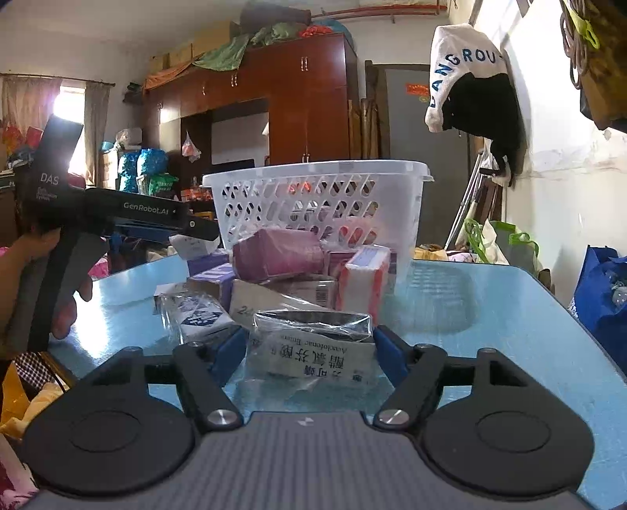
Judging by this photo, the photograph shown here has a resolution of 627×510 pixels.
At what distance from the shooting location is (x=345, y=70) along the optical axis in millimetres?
2167

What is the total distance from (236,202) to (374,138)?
260.8 cm

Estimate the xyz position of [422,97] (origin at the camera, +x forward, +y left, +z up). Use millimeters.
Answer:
(2275, -1049, 1535)

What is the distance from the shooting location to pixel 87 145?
8.705 feet

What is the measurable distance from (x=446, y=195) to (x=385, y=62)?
5.003 feet

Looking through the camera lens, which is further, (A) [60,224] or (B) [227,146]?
(B) [227,146]

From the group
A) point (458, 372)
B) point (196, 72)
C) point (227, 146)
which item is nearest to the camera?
point (458, 372)

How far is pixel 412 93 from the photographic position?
229.5 centimetres

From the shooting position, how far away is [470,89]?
1.000 meters

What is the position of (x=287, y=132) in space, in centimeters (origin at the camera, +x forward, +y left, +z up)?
(249.2, 20.4, 118.2)

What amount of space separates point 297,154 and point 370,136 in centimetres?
73.8

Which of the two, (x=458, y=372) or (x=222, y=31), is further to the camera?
(x=222, y=31)

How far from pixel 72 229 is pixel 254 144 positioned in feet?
10.665

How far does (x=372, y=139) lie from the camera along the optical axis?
8.492 feet

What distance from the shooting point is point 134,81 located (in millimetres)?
3015

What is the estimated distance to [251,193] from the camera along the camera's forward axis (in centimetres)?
32.6

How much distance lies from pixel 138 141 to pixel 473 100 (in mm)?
3659

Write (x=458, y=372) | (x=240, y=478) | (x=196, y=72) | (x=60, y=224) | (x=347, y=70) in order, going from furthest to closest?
1. (x=196, y=72)
2. (x=347, y=70)
3. (x=60, y=224)
4. (x=458, y=372)
5. (x=240, y=478)

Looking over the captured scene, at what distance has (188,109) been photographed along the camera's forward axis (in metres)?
2.794

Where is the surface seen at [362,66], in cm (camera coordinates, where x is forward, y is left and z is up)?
(254.4, -55.2, 206.0)

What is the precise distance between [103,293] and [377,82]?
3.061 metres

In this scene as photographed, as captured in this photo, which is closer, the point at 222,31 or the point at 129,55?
the point at 222,31

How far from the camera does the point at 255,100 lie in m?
2.533
